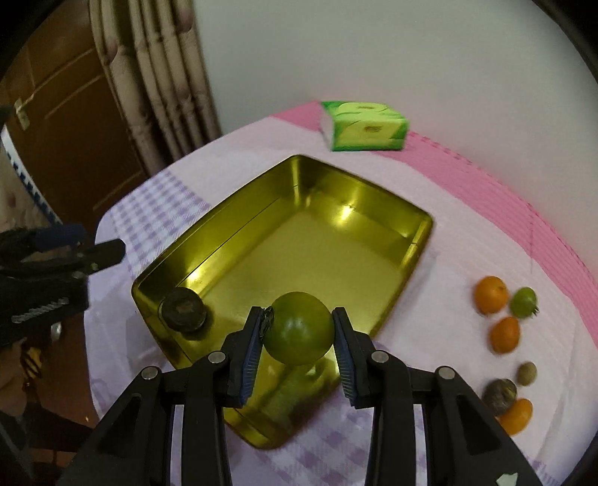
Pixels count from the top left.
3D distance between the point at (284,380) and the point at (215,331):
7.5 cm.
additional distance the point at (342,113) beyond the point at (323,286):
9.5 cm.
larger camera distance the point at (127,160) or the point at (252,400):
The point at (127,160).
